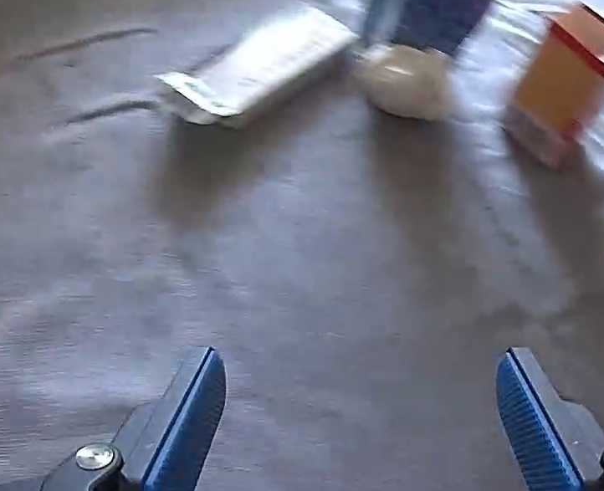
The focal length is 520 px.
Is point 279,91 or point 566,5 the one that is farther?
point 566,5

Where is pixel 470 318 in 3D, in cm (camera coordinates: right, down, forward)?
(7.6, 3.4, 22.2)

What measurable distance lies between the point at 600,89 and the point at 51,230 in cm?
27.7

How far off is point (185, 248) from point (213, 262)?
1.5 centimetres

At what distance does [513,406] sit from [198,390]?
0.220ft

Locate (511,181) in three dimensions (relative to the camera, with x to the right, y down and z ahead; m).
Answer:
(0.115, -0.035, 0.265)

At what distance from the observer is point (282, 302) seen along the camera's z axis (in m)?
0.218

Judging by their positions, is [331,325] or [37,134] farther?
[37,134]

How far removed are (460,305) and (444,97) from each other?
0.375 ft

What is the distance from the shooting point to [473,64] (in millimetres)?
315

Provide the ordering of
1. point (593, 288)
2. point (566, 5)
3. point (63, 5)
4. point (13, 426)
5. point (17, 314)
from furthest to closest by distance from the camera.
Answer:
point (566, 5)
point (63, 5)
point (593, 288)
point (17, 314)
point (13, 426)

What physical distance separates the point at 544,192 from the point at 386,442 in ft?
0.543

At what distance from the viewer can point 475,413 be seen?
0.655ft

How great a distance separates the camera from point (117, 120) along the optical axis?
260 millimetres

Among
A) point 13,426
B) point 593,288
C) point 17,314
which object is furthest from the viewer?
point 593,288

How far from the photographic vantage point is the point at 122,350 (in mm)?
200

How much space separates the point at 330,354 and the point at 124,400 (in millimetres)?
86

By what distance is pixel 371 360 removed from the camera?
8.21 inches

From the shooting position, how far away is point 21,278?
0.209m

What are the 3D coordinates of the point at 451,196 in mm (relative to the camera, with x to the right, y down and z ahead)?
(77, -25, 256)

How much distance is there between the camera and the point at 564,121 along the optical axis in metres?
0.247

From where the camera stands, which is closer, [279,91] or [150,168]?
[150,168]

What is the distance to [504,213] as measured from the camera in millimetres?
254
